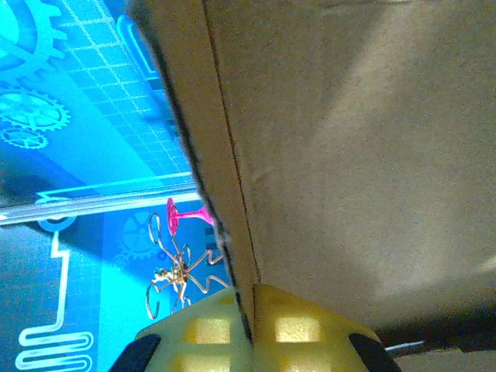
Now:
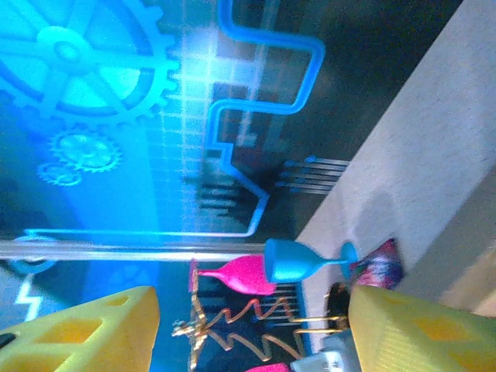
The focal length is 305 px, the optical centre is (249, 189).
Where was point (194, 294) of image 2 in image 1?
[172, 237]
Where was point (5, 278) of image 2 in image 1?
[37, 237]
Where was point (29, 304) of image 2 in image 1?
[61, 258]
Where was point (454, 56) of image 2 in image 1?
out of view
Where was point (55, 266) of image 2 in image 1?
[76, 221]
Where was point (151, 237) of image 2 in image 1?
[152, 182]
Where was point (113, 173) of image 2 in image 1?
[72, 128]
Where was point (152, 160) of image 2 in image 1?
[99, 106]
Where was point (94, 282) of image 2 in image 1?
[111, 232]
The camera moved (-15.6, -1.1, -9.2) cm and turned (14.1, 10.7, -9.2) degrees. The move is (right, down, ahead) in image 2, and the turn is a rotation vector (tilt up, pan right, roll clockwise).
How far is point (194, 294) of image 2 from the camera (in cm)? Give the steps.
Same point in image 1: (172, 237)
Lens distortion: small
Without the rotation = (172, 237) rotated by (-14.1, -10.7, 9.2) degrees = (85, 305)
Shift in x = 85 − 194 = -109 px
Pixels from centre = 85 − 249 = -164 px
Depth = (focal length × move right − pixels from centre × move ahead) ÷ shift = (305 × (-15.6) − (-164) × (-9.2)) ÷ (-109) = (-4758 − 1508.8) ÷ (-109) = -6266.8 ÷ (-109) = 57.5 cm
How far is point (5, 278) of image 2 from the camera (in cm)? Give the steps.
Same point in image 1: (37, 237)
Lens distortion: small
Without the rotation = (37, 237) rotated by (-14.1, -10.7, 9.2) degrees = (-94, 285)
Shift in x = -94 − 5 = -99 px
Pixels from centre = -94 − 249 = -343 px
Depth = (focal length × move right − pixels from centre × move ahead) ÷ shift = (305 × (-15.6) − (-343) × (-9.2)) ÷ (-99) = (-4758 − 3155.6) ÷ (-99) = -7913.6 ÷ (-99) = 79.9 cm
